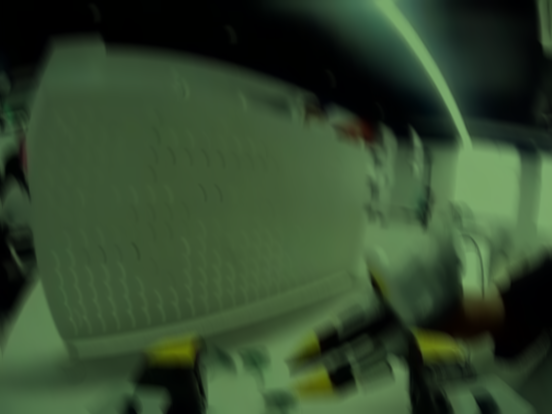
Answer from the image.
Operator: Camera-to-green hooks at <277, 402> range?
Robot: ~0.206 m
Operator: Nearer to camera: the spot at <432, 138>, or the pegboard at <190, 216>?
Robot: The pegboard at <190, 216>
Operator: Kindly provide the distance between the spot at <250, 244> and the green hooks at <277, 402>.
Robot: ~0.256 m
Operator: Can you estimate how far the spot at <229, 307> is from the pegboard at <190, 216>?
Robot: ~0.178 m
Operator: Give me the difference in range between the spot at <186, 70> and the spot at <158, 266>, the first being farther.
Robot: ~2.079 m
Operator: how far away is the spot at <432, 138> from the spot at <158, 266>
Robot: ~5.703 m
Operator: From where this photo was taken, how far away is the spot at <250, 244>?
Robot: ~0.396 m
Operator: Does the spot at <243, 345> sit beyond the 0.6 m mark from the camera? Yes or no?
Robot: No
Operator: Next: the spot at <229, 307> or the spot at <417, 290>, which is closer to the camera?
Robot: The spot at <417, 290>
